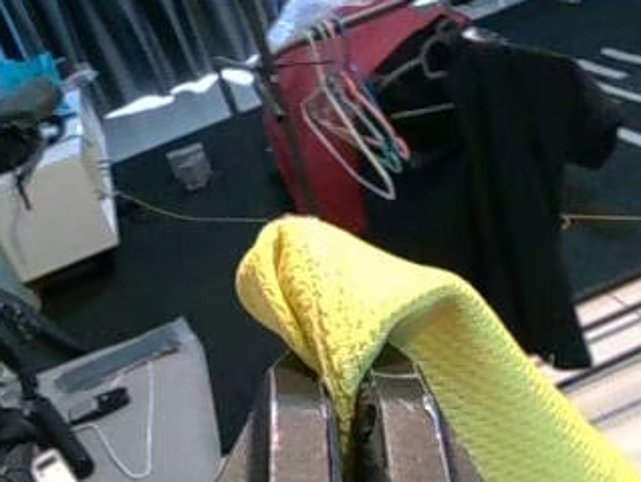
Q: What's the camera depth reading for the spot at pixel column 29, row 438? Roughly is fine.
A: 127 cm.
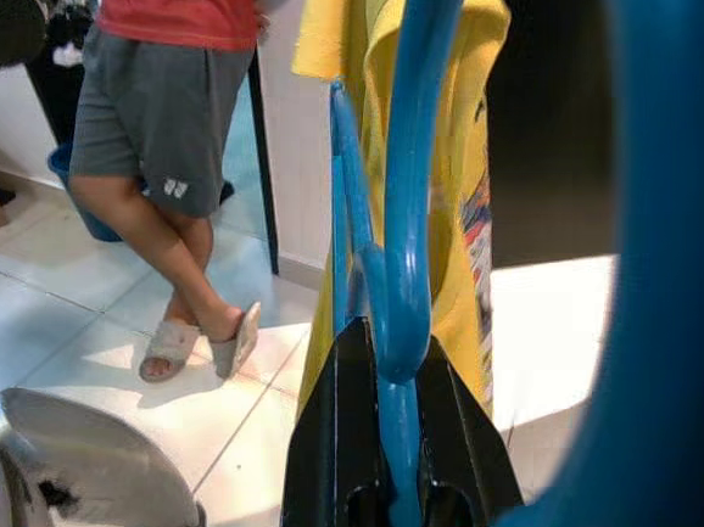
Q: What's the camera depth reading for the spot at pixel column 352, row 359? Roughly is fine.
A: 8 cm.
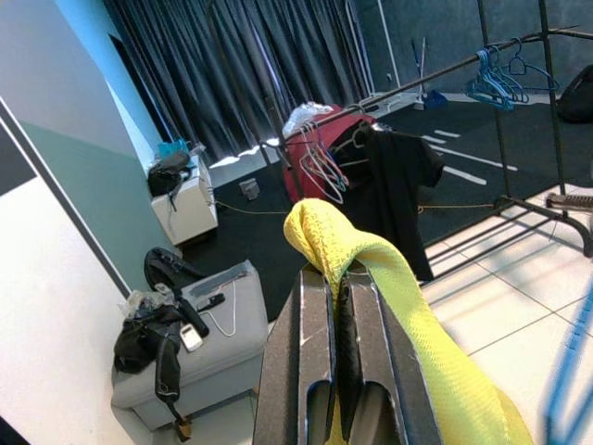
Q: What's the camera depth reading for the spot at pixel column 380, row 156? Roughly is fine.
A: 104 cm.
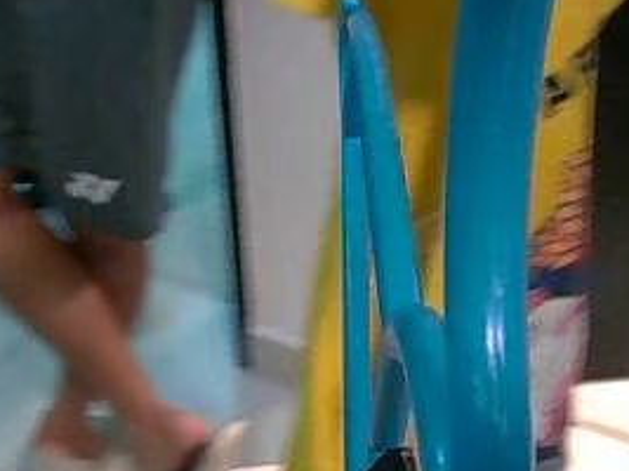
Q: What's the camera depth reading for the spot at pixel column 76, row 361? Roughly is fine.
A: 104 cm.
